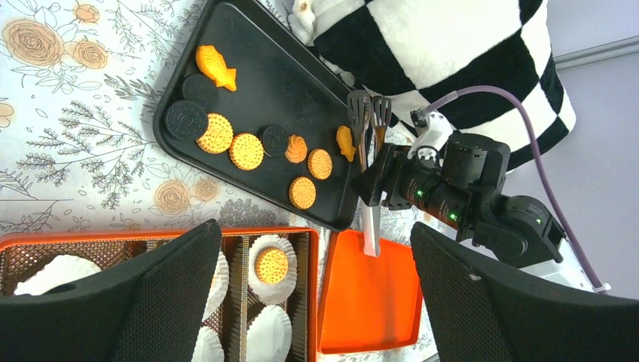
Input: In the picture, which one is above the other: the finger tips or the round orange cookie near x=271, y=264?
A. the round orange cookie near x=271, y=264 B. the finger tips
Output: B.
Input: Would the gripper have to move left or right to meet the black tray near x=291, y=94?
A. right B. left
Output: B.
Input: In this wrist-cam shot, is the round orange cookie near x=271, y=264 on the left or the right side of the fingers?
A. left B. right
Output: A.
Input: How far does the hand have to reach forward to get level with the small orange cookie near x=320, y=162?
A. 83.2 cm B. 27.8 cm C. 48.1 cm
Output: B.
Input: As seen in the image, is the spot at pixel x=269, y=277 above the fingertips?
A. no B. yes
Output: A.
